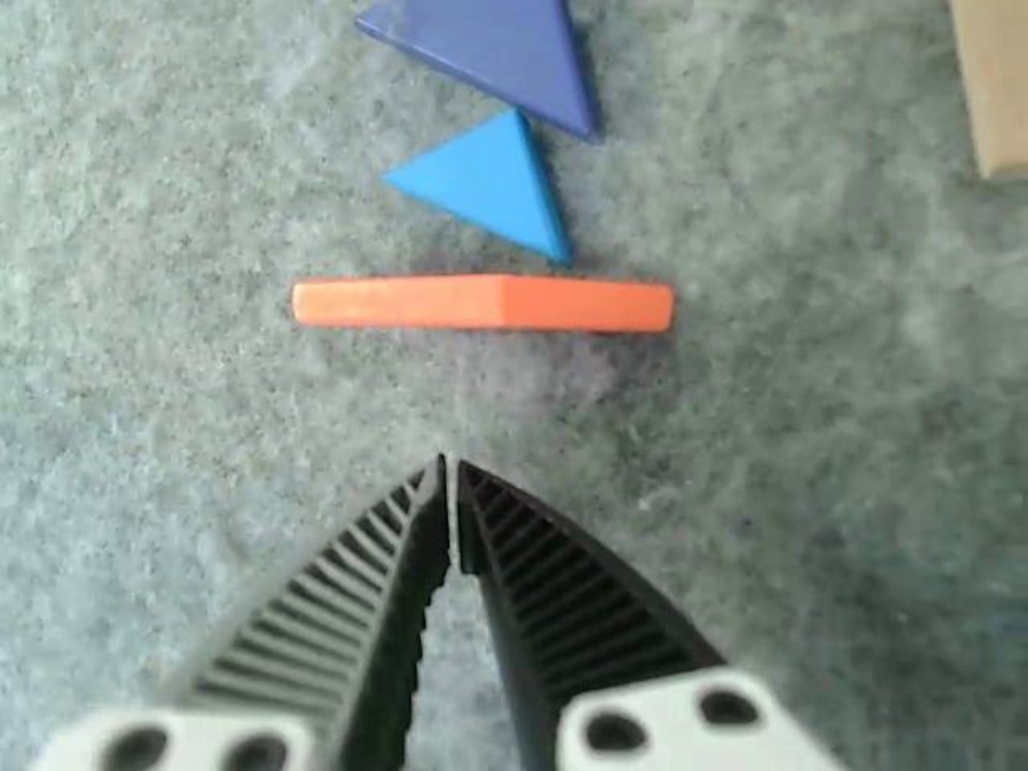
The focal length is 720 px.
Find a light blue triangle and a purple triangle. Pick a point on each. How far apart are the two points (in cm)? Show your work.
Light blue triangle: at (484, 177), depth: about 16.6 cm
Purple triangle: at (490, 44), depth: about 16.6 cm
Offset in the image plane: about 3.1 cm
Depth offset = 16.6 - 16.6 = 0.0 cm
Straight-line distance = sqrt(offset in the image plane^2 + depth offset^2) = sqrt(3.1^2 + 0.0^2) = 3.1 cm
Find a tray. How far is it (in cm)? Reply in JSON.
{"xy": [996, 81], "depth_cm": 12.7}
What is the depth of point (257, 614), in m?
0.094
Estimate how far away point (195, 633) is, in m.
0.203
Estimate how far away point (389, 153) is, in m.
0.186
